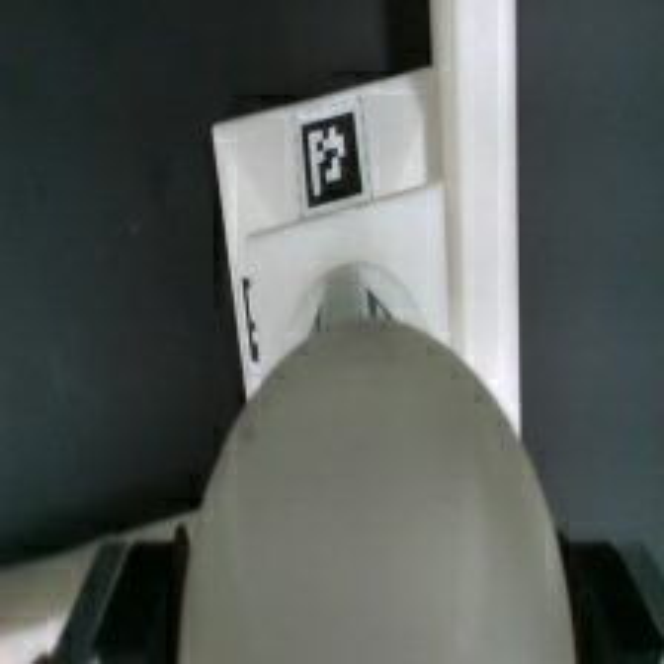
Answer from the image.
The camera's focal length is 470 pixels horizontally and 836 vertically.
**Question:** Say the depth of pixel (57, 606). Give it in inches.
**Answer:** 7.5

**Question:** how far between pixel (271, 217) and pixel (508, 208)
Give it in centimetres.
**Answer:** 8.8

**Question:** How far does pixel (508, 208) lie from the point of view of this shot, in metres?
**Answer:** 0.168

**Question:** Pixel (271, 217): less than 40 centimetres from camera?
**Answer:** Yes.

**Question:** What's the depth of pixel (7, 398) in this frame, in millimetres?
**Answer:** 193

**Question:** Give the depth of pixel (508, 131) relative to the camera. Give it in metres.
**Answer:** 0.163

